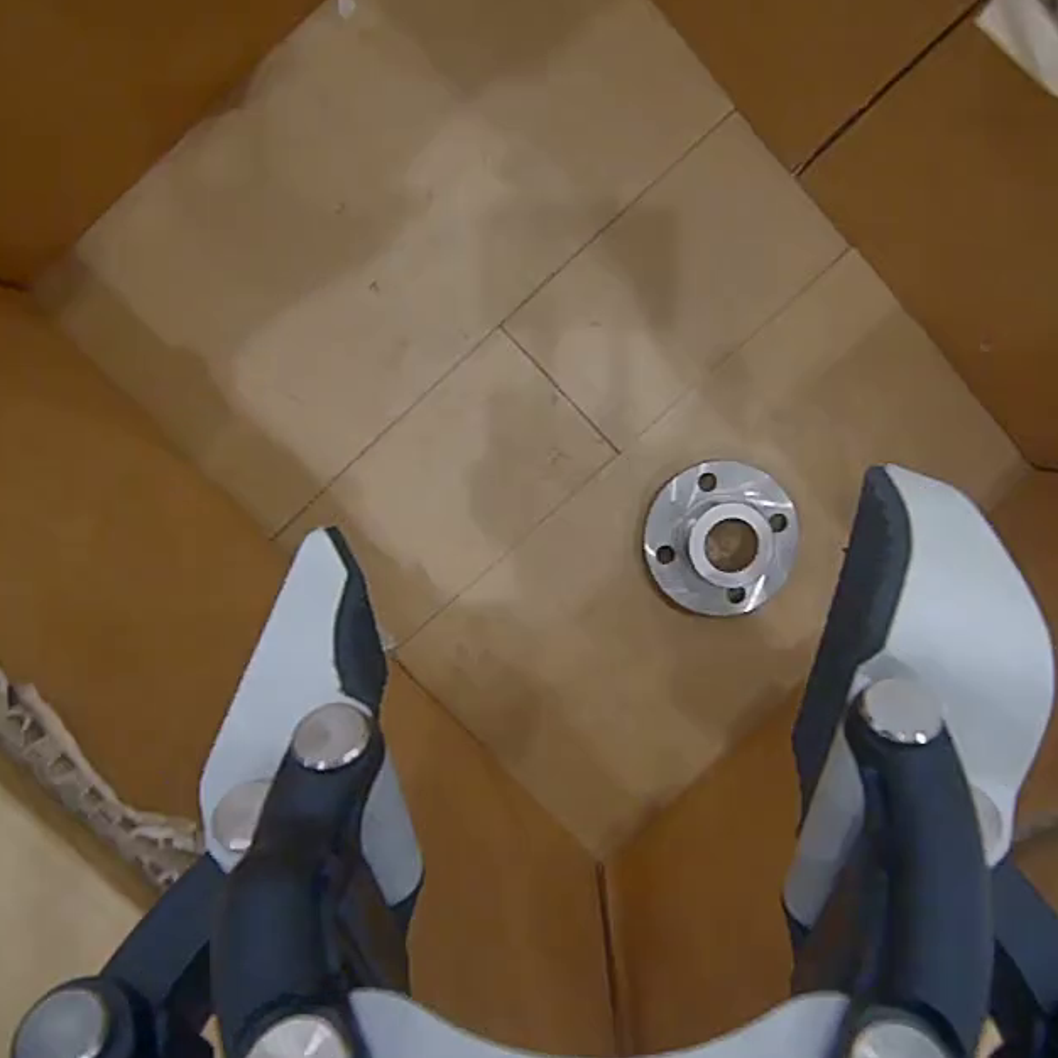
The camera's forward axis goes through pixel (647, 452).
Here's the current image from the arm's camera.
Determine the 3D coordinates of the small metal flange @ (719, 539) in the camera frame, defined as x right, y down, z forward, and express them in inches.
1.2, 0.8, 11.9

